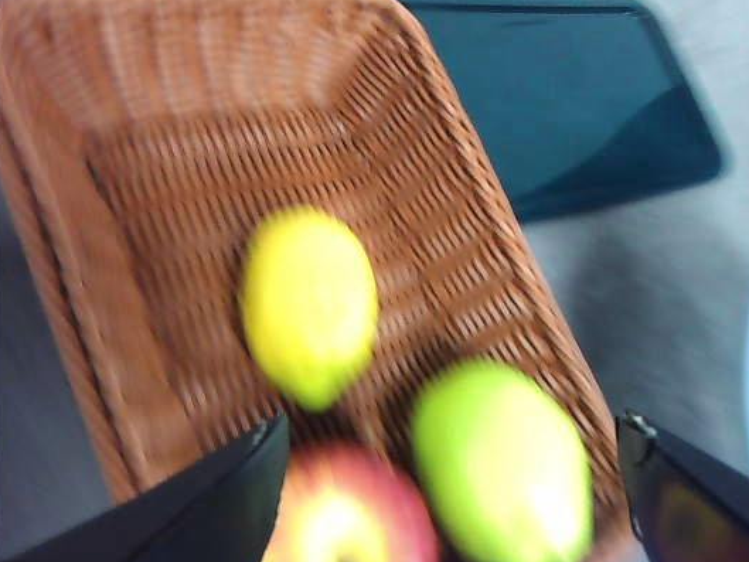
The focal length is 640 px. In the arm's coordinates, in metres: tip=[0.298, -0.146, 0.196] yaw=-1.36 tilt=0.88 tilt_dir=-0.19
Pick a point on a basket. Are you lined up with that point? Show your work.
Basket: at (149, 121)
Going straight down, the gripper lands at: (278, 536)
Gap right in the picture ≈ -0.082 m
Gap up in the picture ≈ 0.180 m
Picture right, in the arm's axes = (cos(yaw), sin(yaw)) = (cos(-1.36), sin(-1.36)) = (0.209, -0.978)
Picture up, in the arm's axes = (-sin(yaw), cos(yaw)) = (0.978, 0.209)
Move = gap right × picture right + gap up × picture up = -0.082 × (0.209, -0.978) + 0.180 × (0.978, 0.209) = (0.159, 0.118) m
New position = tip + move = (0.298, -0.146) + (0.159, 0.118) = (0.457, -0.028) m
Length of the move = √(0.159² + 0.118²) = 0.198 m
Lined up (within 0.02 m)? 0.198 ≥ 0.02, so no
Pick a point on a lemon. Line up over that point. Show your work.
Lemon: at (310, 305)
Going straight down, the gripper lands at: (278, 536)
Gap right in the picture ≈ -0.008 m, ignoring height (the point only appears right of the landing spot because of the viewpoint)
Gap up in the picture ≈ 0.082 m
Picture right, in the arm's axes = (cos(yaw), sin(yaw)) = (cos(-1.36), sin(-1.36)) = (0.209, -0.978)
Picture up, in the arm's axes = (-sin(yaw), cos(yaw)) = (0.978, 0.209)
Move = gap right × picture right + gap up × picture up = -0.008 × (0.209, -0.978) + 0.082 × (0.978, 0.209) = (0.079, 0.025) m
New position = tip + move = (0.298, -0.146) + (0.079, 0.025) = (0.377, -0.121) m
Length of the move = √(0.079² + 0.025²) = 0.083 m
Lined up to begin with (within 0.02 m)? 0.083 ≥ 0.02, so no
